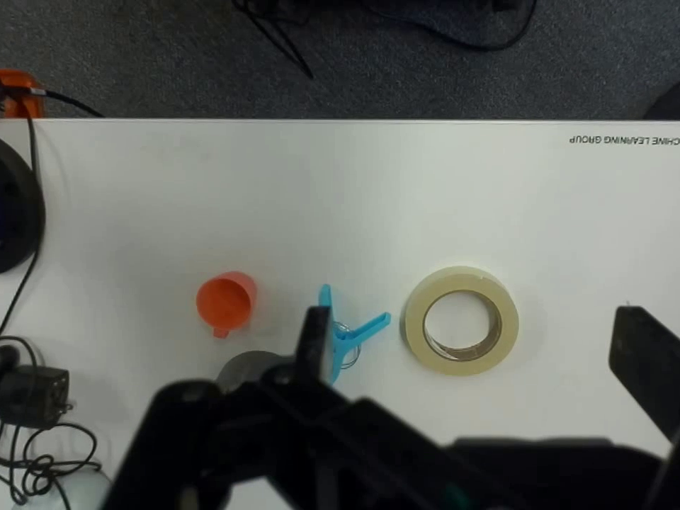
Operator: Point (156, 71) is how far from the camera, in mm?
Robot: 1284mm, roughly.
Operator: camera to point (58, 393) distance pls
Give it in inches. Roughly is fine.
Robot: Roughly 24in from the viewpoint.
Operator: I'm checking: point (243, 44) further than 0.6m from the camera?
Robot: Yes.
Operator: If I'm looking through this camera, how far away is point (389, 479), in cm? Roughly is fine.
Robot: Its depth is about 8cm.
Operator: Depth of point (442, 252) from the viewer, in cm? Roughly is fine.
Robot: Around 54cm.
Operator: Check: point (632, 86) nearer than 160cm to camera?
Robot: Yes.
